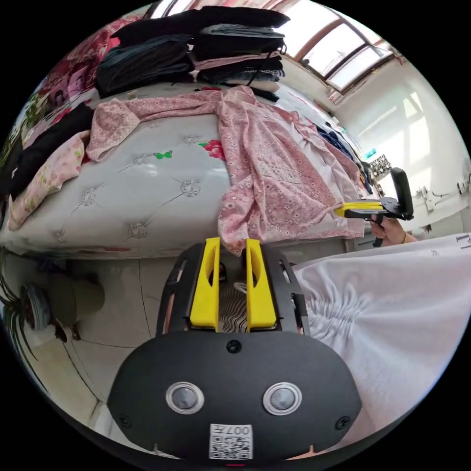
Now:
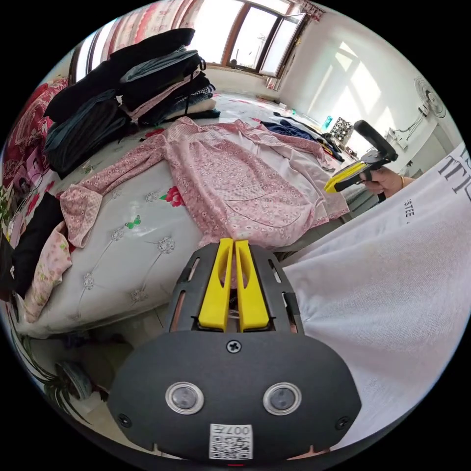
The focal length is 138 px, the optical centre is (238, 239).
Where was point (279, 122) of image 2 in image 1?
[328, 132]
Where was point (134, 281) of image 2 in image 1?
[139, 212]
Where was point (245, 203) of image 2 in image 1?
[280, 182]
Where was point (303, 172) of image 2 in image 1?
[338, 183]
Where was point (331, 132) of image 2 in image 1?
[370, 164]
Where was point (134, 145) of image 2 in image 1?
[188, 91]
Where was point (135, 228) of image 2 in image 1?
[163, 160]
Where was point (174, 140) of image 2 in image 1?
[230, 101]
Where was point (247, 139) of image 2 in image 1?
[297, 131]
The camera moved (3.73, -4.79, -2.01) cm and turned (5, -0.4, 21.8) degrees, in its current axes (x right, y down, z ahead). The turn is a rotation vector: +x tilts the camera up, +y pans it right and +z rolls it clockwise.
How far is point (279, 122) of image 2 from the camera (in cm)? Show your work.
Match in image 1: (328, 132)
Lens distortion: too large to triangulate
Estimated depth ≈ 89.3 cm
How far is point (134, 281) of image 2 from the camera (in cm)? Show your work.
Match in image 1: (139, 212)
Lens distortion: too large to triangulate
Estimated depth ≈ 22.5 cm
